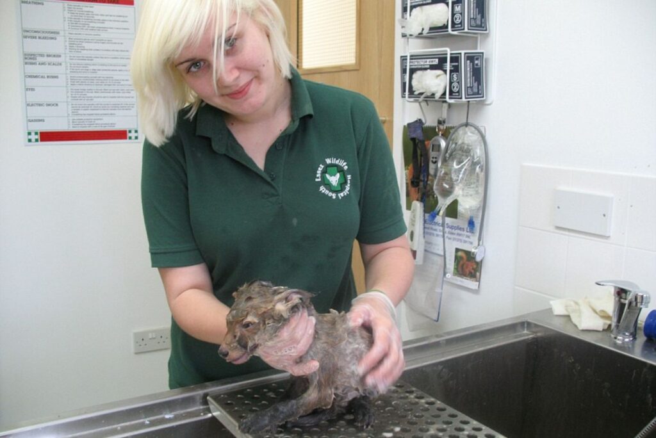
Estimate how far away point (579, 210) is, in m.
1.471
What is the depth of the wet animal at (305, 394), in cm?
86.7
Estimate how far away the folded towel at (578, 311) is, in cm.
138.1
